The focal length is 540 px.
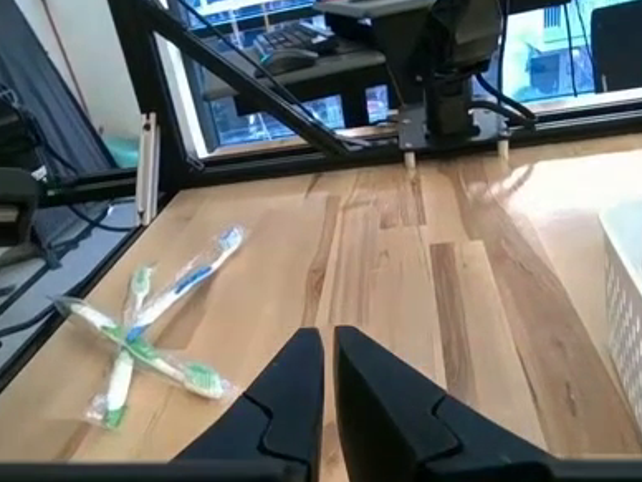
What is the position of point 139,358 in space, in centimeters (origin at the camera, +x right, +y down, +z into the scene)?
(-13.0, 8.4, 37.3)

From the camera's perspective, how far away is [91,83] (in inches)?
130.71

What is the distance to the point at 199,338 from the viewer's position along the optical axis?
15.58 inches

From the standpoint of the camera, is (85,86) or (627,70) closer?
(627,70)

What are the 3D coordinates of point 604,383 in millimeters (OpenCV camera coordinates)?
(154, 78, 300)

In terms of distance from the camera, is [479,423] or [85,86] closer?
[479,423]

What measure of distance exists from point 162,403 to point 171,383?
0.73 inches

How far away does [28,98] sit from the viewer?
2.66m

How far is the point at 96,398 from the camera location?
346 mm

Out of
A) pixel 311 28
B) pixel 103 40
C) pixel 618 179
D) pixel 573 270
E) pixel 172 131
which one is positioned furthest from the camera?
pixel 103 40

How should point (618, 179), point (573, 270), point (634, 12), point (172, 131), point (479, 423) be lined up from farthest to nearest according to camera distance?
point (634, 12) → point (172, 131) → point (618, 179) → point (573, 270) → point (479, 423)

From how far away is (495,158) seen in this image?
2.050ft

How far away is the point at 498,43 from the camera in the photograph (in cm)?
61.1

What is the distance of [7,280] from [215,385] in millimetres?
2540

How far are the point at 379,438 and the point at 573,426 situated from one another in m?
0.25

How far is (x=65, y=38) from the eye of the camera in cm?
320.8

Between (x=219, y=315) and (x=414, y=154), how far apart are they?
1.097 ft

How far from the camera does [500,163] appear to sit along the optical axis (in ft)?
2.01

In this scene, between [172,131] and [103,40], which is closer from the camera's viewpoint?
[172,131]

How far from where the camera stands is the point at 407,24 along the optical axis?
3.329 feet

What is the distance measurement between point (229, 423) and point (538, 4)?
1185 mm

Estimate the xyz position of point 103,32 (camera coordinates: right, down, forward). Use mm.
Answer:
(-1333, -1274, 3204)

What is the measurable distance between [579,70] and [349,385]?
368.8cm
